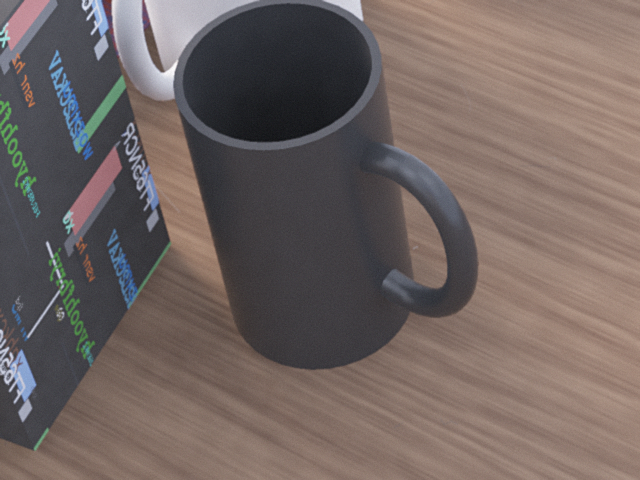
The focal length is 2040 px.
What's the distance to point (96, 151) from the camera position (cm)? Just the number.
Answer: 67.0
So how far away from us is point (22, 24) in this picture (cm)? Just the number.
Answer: 60.7
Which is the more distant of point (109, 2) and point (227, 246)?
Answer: point (109, 2)
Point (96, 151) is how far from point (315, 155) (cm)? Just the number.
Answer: 9.1
